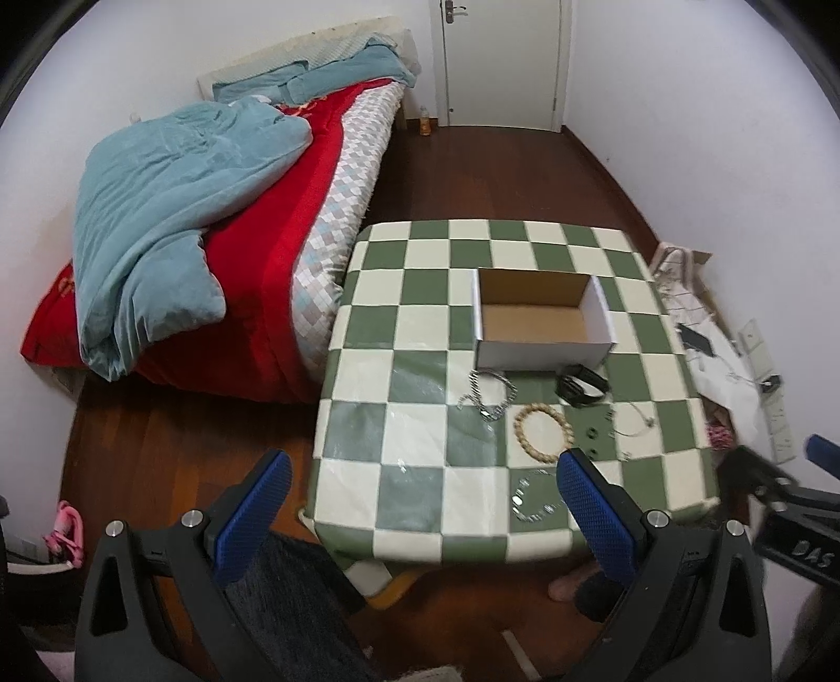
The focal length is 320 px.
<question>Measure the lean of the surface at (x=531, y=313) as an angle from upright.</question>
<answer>Approximately 87 degrees</answer>
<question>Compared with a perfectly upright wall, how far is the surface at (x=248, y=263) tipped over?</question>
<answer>Approximately 85 degrees</answer>
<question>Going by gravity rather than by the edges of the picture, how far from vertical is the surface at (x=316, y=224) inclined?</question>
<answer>Approximately 56 degrees</answer>
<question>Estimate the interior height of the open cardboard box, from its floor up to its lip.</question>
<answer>Approximately 2.7 in</answer>
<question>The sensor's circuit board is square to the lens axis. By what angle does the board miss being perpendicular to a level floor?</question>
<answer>Approximately 56 degrees</answer>
